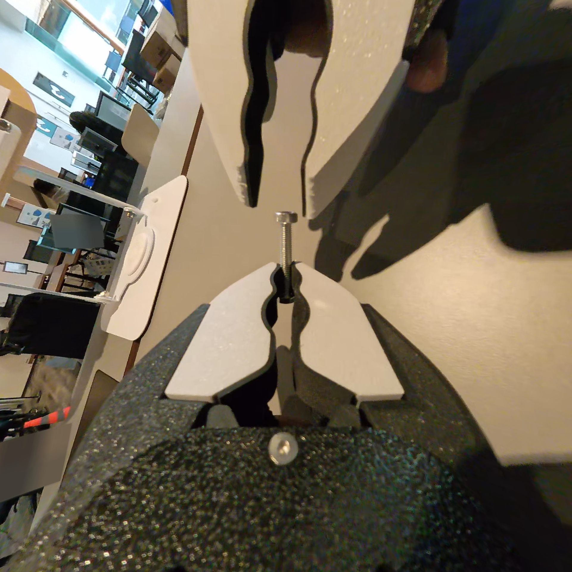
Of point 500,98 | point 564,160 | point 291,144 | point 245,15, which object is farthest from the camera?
point 291,144

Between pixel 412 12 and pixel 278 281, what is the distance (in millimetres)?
97

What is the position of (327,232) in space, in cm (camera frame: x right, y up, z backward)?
(2.8, 3.5, -15.8)

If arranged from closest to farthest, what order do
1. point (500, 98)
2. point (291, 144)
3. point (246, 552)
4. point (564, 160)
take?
point (246, 552) → point (564, 160) → point (500, 98) → point (291, 144)

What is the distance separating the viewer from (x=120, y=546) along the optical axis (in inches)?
1.50

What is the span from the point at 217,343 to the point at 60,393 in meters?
6.02

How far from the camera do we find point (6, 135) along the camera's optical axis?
0.869 feet

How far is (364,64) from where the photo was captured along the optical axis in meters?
0.07

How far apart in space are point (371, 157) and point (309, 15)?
2.97 inches

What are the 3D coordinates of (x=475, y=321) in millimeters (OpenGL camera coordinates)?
(78, -15, -99)

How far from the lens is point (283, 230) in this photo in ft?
0.37

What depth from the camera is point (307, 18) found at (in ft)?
0.33

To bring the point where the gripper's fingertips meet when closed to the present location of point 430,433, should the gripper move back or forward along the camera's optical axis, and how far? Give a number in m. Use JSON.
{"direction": "back", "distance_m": 0.087}

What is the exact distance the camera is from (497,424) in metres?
0.09

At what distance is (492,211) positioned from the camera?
4.18 inches

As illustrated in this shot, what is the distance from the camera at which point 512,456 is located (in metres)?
0.08

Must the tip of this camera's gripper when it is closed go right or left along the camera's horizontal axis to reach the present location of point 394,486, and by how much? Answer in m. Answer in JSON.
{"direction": "right", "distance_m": 0.021}

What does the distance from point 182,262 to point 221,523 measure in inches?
10.26

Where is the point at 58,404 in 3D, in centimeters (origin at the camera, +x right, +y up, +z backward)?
(-390.2, -202.4, -411.2)

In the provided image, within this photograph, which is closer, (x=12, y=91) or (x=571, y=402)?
(x=571, y=402)

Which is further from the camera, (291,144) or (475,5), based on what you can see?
(291,144)

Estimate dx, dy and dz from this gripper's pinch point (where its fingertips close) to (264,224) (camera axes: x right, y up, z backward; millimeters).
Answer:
(-18, 42, -56)

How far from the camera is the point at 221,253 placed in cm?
22.7

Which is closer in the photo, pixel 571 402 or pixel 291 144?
pixel 571 402

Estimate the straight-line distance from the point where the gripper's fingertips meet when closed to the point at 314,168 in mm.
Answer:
67

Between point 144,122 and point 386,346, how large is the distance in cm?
213.2

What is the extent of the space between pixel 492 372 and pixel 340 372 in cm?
6.8
